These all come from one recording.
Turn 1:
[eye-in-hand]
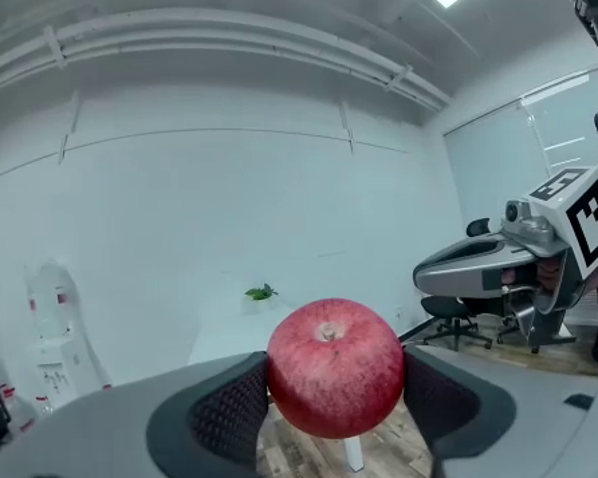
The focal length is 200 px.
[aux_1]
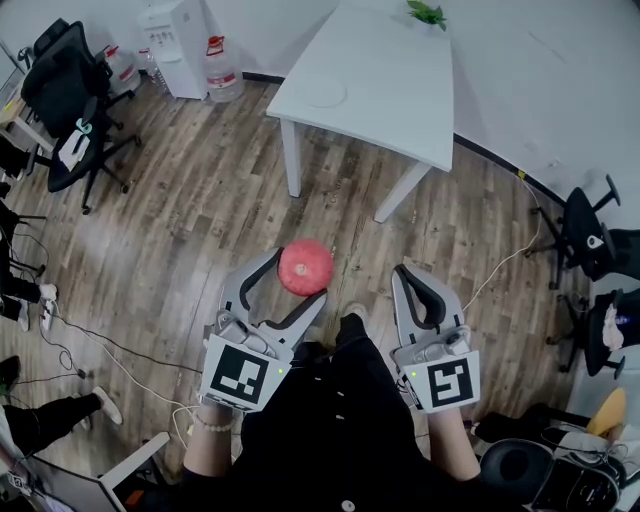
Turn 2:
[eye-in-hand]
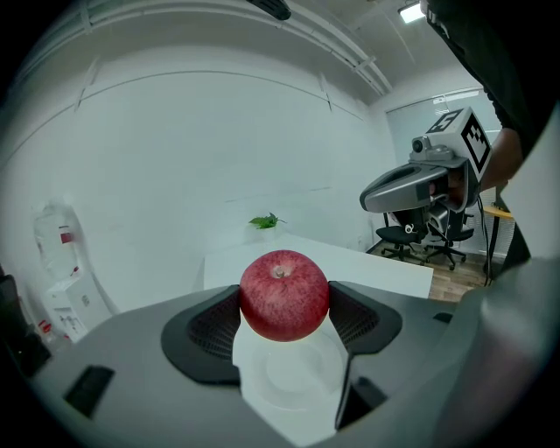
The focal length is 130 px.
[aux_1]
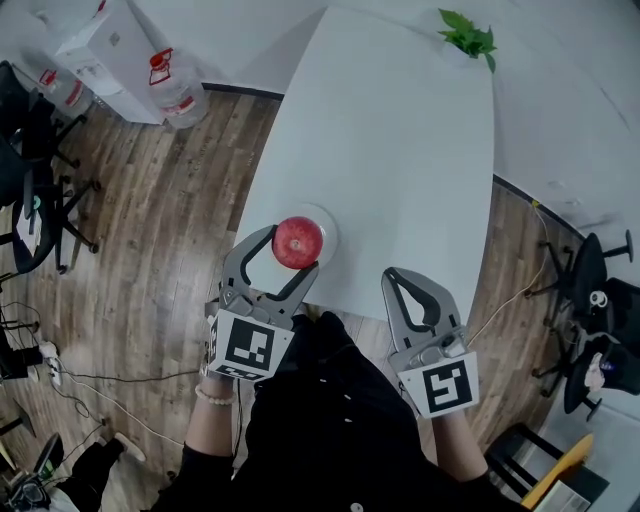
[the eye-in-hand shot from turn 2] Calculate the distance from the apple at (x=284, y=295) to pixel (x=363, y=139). 2.39 m
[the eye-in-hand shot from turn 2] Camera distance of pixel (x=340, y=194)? 1.37 m
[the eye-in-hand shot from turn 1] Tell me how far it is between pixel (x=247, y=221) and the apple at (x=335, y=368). 1.47 m
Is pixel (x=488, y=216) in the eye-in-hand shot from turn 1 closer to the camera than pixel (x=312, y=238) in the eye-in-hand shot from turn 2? no
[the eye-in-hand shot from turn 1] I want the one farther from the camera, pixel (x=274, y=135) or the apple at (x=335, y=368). pixel (x=274, y=135)
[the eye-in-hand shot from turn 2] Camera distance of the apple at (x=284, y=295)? 0.07 m
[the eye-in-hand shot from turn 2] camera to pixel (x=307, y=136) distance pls 1.09 m
